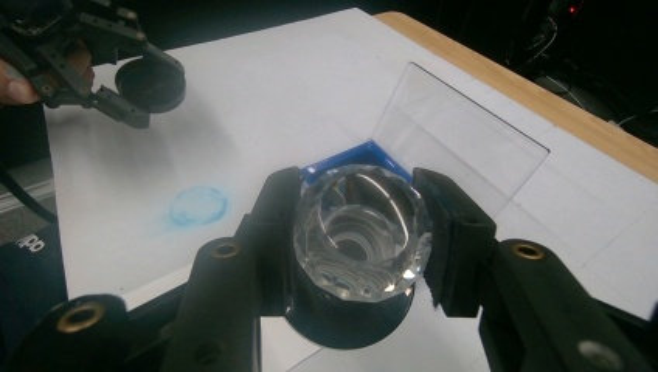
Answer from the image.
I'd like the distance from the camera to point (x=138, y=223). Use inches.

Around 11.1 inches.

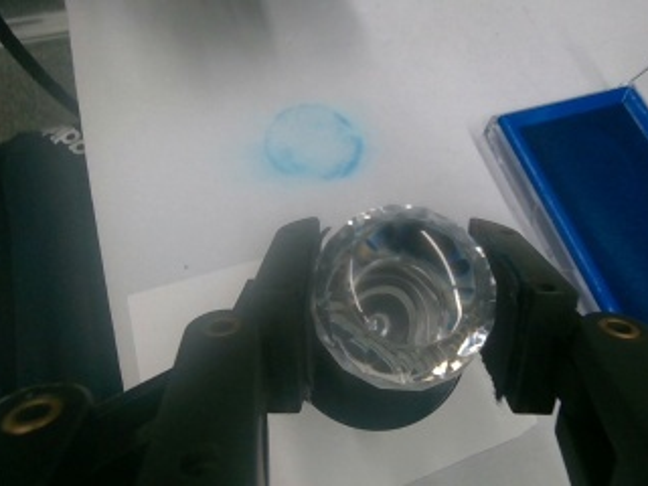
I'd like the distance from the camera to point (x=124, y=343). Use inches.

Around 7.2 inches.

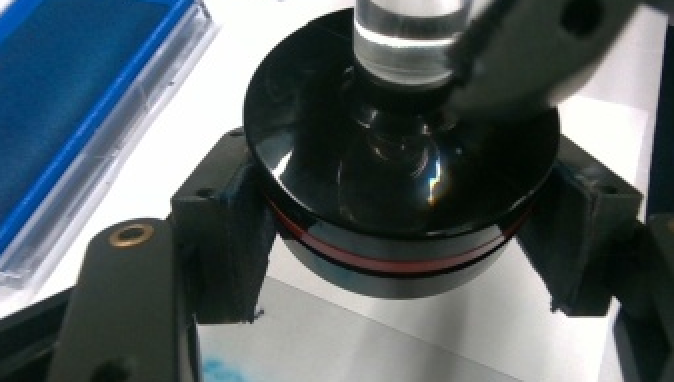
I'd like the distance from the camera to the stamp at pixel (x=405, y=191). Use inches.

Around 2.6 inches.

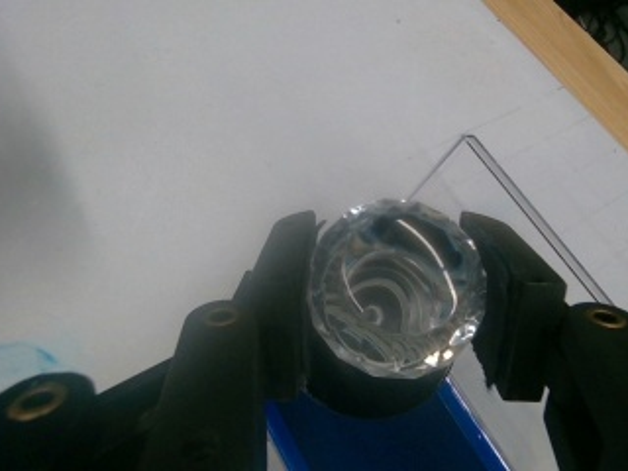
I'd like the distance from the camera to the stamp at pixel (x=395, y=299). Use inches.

Around 3.5 inches.

